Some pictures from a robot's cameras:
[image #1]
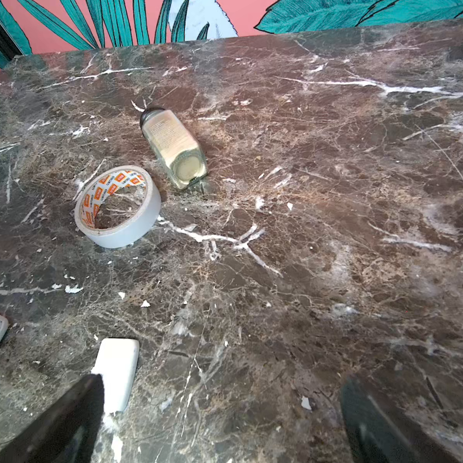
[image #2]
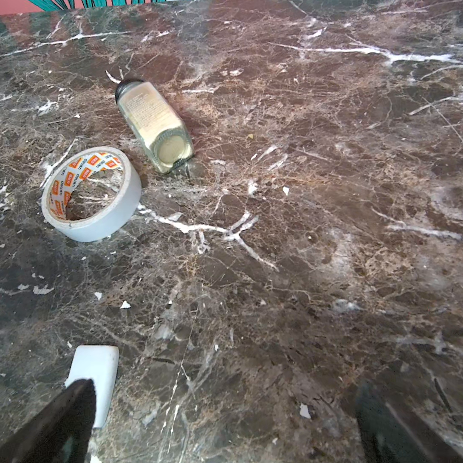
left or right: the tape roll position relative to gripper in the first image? left
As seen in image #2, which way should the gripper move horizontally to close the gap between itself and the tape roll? left
